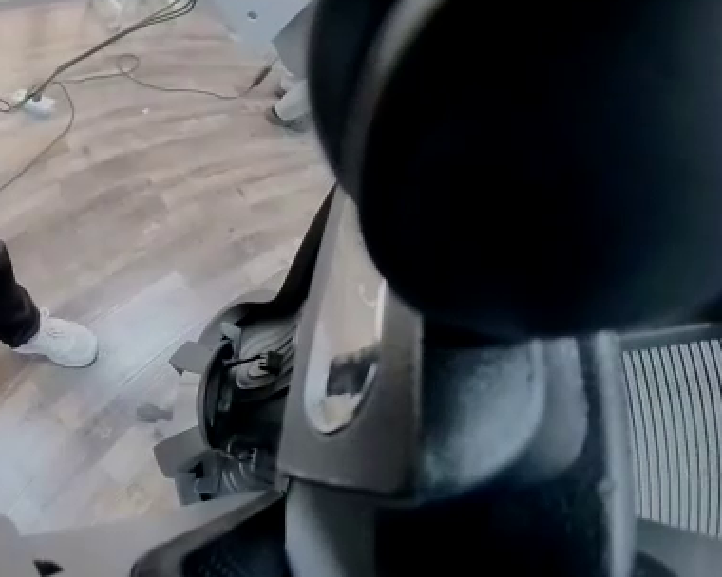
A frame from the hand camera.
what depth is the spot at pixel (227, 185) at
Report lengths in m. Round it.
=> 1.13 m
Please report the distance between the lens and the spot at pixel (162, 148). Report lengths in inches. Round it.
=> 39 in
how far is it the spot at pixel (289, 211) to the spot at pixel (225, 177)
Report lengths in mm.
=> 306 mm
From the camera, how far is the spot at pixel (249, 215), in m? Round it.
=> 1.16 m
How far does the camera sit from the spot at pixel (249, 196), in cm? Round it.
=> 119 cm
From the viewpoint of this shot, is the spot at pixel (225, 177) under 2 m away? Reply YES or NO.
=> YES
